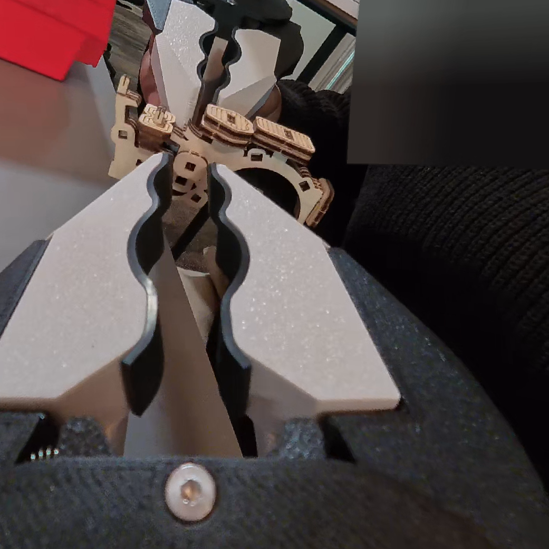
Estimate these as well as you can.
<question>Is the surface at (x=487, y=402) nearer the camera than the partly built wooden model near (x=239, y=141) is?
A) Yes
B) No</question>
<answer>A)</answer>
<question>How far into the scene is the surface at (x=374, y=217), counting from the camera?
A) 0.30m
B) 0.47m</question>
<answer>A)</answer>
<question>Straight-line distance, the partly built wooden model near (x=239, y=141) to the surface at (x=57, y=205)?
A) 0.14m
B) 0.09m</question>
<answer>A)</answer>
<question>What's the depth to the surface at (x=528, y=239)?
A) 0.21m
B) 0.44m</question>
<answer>A)</answer>
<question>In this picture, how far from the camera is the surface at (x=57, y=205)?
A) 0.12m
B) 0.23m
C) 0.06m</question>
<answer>B)</answer>
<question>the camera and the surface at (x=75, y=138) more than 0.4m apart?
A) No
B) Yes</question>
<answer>A)</answer>
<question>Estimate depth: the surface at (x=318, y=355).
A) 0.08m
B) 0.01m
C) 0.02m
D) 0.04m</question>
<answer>A)</answer>
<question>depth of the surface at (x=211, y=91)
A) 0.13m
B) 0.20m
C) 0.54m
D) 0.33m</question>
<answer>B)</answer>
